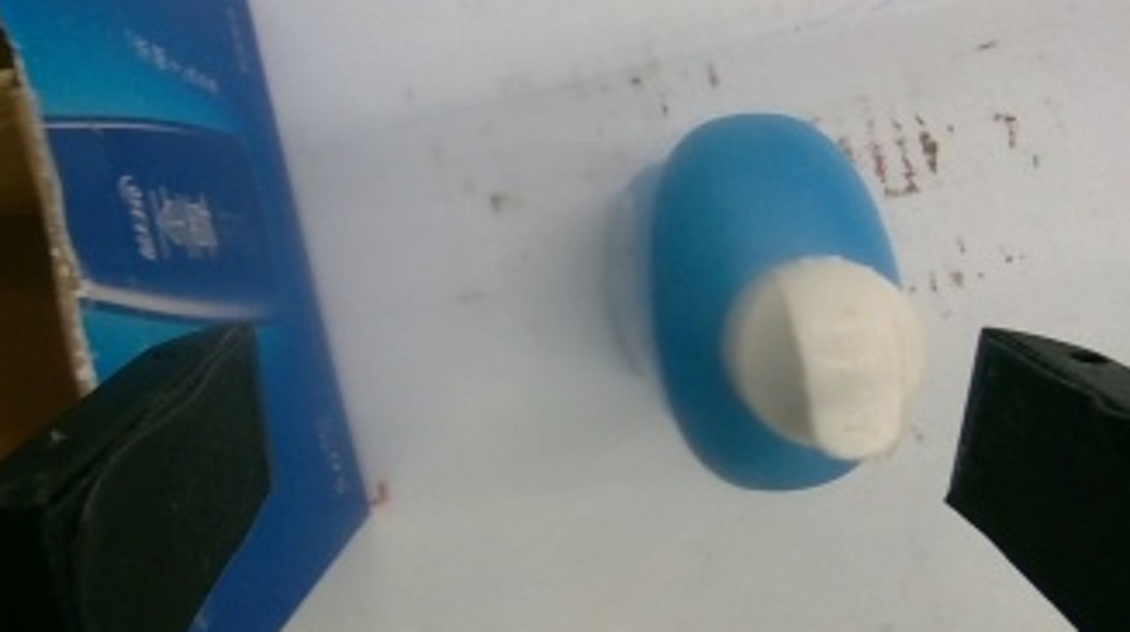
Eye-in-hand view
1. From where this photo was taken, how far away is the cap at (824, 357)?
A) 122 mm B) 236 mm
A
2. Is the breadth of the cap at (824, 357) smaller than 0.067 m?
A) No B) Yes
B
